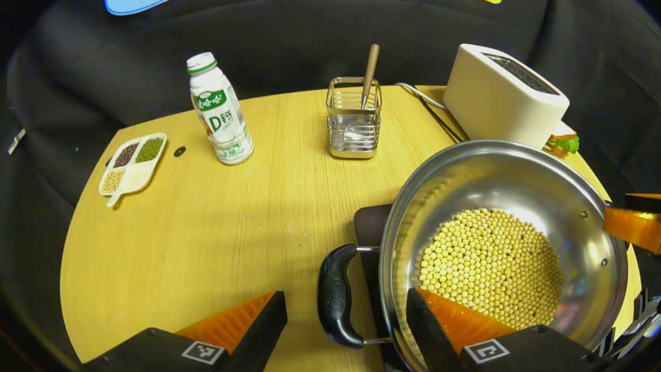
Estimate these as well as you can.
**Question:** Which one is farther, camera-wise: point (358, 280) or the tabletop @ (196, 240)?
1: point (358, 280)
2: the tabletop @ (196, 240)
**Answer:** 2: the tabletop @ (196, 240)

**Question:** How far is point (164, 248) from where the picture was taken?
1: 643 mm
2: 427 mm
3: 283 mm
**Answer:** 3: 283 mm

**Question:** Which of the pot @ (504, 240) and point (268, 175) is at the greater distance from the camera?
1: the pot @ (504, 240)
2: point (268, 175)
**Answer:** 2: point (268, 175)

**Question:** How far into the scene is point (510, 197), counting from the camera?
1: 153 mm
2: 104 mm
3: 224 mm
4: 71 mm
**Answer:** 3: 224 mm

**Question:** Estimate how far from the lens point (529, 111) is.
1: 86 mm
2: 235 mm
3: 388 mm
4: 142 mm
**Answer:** 2: 235 mm

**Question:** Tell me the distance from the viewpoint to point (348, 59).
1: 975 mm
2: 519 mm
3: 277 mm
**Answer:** 2: 519 mm

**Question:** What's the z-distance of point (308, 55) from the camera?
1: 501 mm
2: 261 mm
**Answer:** 1: 501 mm

